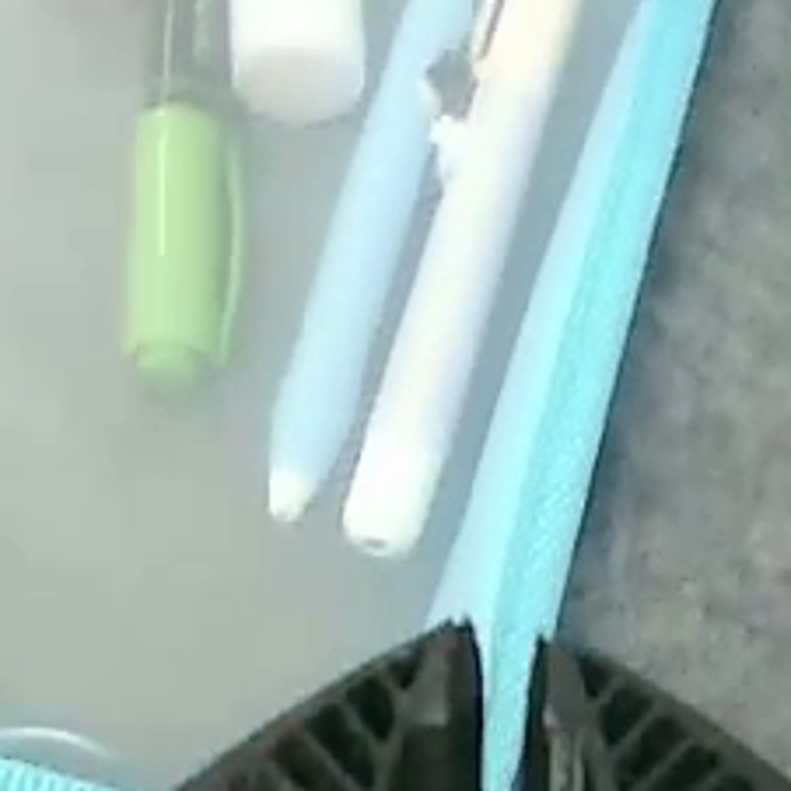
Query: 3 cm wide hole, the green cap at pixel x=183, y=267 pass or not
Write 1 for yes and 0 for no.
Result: 1
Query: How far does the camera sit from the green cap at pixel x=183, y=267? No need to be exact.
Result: 0.23 m, roughly.
